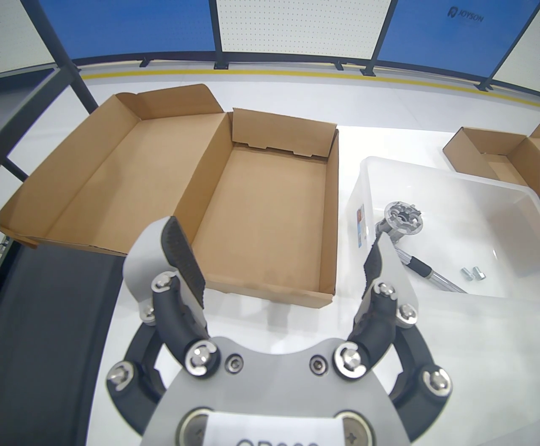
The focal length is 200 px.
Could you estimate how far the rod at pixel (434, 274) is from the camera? 0.296 m
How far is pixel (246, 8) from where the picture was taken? 1.334 m
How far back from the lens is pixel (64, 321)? 0.251 m
